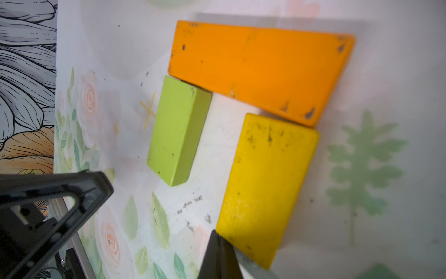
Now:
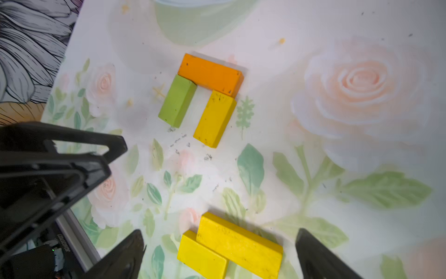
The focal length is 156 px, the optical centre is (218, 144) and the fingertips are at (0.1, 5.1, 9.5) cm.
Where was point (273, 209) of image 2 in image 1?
out of view
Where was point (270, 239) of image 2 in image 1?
out of view
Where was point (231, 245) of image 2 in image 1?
out of view
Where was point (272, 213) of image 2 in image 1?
out of view
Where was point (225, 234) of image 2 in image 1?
out of view
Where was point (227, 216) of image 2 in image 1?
out of view
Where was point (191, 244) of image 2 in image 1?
out of view
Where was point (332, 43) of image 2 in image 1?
out of view
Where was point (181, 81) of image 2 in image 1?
[175, 89]
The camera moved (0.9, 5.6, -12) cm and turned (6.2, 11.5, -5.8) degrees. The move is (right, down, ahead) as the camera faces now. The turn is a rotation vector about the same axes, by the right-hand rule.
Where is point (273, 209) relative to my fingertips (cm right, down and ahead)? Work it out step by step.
Same point in image 1: out of view, so can't triangulate
Depth ≈ 16.9 cm
Right of the camera ≈ 5.9 cm
Down from the camera ≈ 6.5 cm
From the fingertips = (right, down, depth) − fingertips = (5.9, 6.5, 16.9) − (0.1, 5.1, 9.5) = (5.8, 1.4, 7.4) cm
Would the fingertips close on that exact spot? no
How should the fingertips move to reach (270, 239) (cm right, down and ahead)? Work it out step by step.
Same point in image 1: out of view, so can't triangulate
Depth ≈ 16.7 cm
Right of the camera ≈ 5.6 cm
Down from the camera ≈ 9.4 cm
From the fingertips = (right, down, depth) − fingertips = (5.6, 9.4, 16.7) − (0.1, 5.1, 9.5) = (5.5, 4.3, 7.2) cm
Would the fingertips close on that exact spot? no
